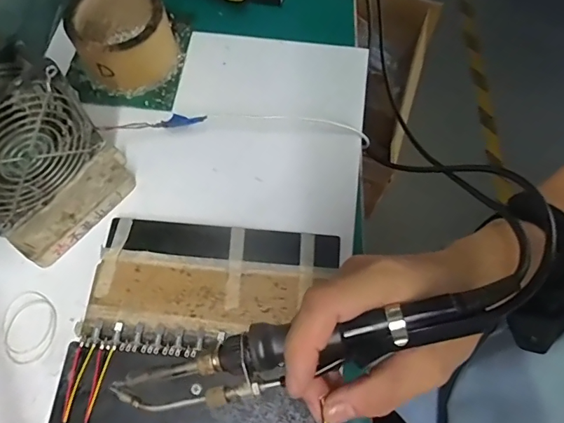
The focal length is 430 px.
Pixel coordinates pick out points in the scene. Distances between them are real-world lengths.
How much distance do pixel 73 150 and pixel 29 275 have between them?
0.118 metres

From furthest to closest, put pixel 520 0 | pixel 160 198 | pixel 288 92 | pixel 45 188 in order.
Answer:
pixel 520 0 → pixel 288 92 → pixel 160 198 → pixel 45 188

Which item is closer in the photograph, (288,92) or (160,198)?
(160,198)

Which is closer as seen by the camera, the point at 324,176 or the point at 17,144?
the point at 17,144

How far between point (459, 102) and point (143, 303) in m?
1.312

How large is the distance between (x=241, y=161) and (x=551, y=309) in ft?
0.945

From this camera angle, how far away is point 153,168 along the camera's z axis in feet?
1.403

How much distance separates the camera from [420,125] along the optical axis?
132.2 centimetres

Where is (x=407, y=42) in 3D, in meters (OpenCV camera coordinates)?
(0.325, -0.438, 1.120)

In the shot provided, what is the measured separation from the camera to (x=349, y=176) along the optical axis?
1.372 ft

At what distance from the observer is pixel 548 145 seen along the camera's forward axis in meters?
1.638

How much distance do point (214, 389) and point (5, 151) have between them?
0.799 feet

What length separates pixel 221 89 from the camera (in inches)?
18.35

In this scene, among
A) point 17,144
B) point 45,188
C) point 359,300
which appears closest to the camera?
point 359,300

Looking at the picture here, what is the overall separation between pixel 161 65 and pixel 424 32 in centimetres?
79.5

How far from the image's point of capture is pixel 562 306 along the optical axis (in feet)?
0.958

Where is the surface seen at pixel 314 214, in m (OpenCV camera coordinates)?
(0.030, 0.003, 0.409)

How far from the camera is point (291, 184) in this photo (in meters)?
0.423

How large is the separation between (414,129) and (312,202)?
39.26 inches

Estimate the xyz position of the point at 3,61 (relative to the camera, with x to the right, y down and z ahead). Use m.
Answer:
(-0.199, -0.107, 0.313)

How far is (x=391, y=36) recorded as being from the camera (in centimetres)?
111.3

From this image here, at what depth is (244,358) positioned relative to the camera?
0.698ft

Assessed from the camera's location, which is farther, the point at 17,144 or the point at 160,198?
the point at 160,198
